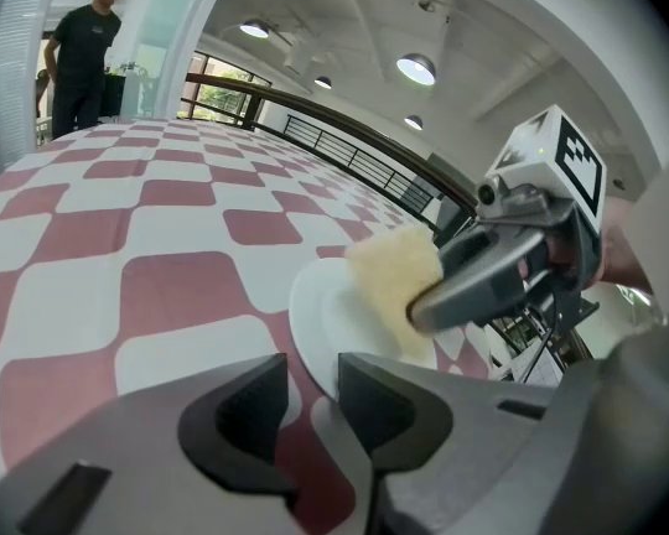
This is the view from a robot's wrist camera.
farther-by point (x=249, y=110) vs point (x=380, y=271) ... 74.8 cm
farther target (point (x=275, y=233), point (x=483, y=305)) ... point (x=275, y=233)
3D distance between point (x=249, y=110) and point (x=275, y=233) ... 124.0 cm
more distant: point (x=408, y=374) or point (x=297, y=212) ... point (x=297, y=212)
